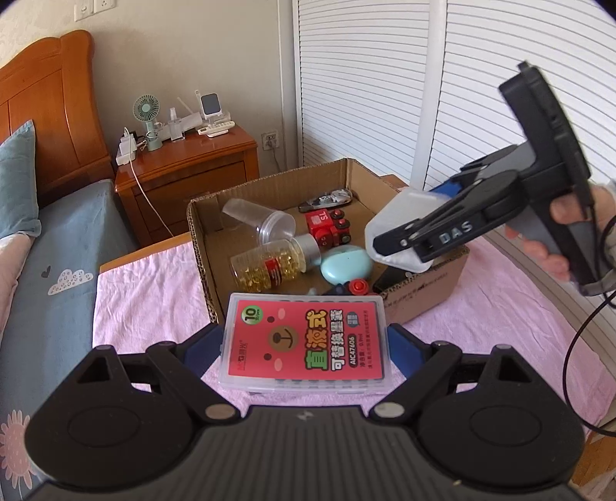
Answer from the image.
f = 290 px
What's the depth of pixel 198,305 in this frame? (Unit: cm)
Answer: 31.6 cm
whats closer to the camera the red case at 303,339 or pixel 384,33
Answer: The red case at 303,339
From the viewpoint of this shot, is pixel 362,343 under 6.1 cm away?
Answer: No
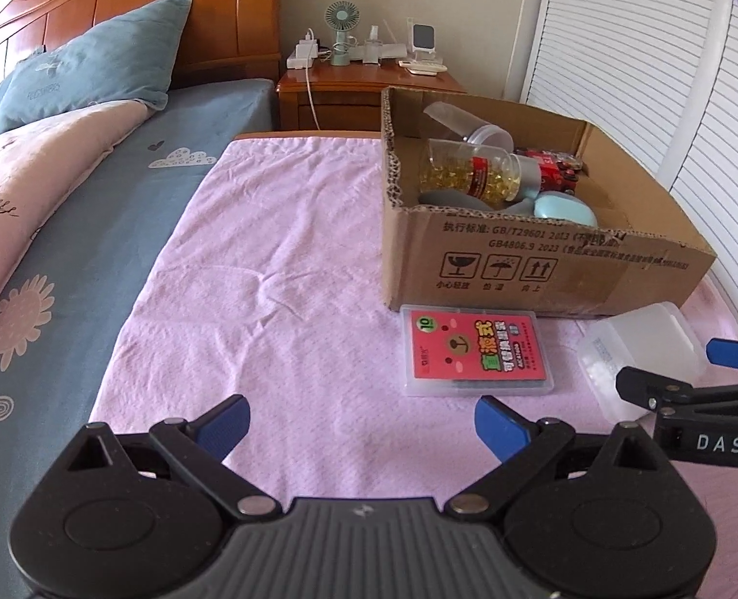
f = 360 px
What's the depth of the cardboard box at 537,274 in this frame? (Unit: cm)
Answer: 19.2 cm
whats closer to the camera the card case at 477,351 or pixel 479,184
Answer: The card case at 477,351
From the viewpoint of this shot, is pixel 615,351 under 10 cm away?
Answer: No
